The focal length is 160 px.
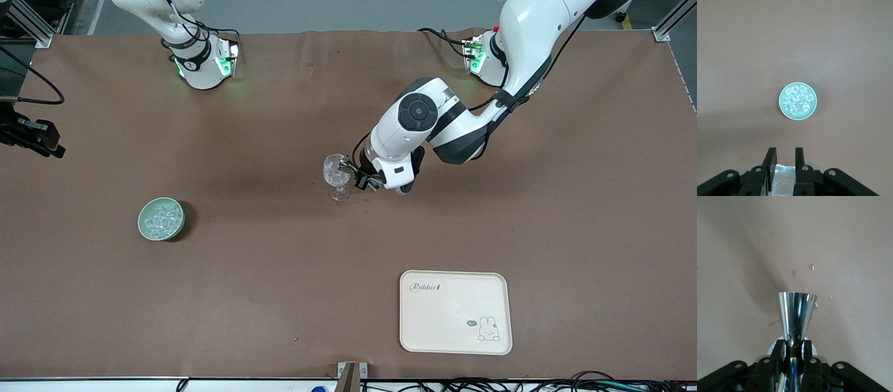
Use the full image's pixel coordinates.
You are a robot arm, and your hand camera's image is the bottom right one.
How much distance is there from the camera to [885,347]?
38.9 centimetres

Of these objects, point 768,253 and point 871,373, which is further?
point 871,373

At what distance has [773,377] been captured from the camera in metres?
0.11

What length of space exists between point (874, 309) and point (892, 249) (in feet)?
0.43

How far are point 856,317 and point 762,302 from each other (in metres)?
0.21

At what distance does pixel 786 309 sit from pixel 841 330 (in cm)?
27.8

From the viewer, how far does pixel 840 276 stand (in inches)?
12.45

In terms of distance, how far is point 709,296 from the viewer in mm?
345

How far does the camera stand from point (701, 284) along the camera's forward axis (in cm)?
33.4

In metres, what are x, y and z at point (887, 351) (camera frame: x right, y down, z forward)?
(0.242, 0.151, 0.395)

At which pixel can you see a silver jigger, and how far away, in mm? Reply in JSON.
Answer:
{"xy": [796, 314], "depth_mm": 128}

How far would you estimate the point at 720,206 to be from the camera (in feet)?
0.90

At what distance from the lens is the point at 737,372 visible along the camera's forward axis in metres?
0.11

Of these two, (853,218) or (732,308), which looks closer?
(853,218)

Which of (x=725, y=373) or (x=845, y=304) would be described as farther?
(x=845, y=304)

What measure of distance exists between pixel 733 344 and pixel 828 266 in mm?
295

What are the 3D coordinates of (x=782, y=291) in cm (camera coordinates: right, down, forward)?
(-2.7, -0.5, 33.5)

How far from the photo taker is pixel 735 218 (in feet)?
0.92
